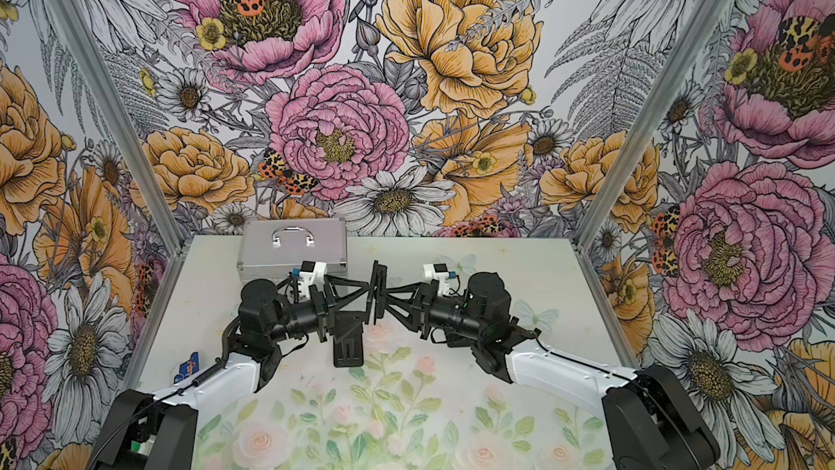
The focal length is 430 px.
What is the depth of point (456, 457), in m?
0.855
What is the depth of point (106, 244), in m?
0.945
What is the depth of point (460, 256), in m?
1.210
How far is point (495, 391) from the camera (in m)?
0.943
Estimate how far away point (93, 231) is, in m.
0.902
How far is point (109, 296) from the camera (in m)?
0.954
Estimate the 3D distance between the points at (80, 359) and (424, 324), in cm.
68.7
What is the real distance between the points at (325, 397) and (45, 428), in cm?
51.4
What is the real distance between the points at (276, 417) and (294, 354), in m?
0.218
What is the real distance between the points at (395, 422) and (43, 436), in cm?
64.9
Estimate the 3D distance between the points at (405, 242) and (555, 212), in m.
0.433
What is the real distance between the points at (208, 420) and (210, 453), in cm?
38.4
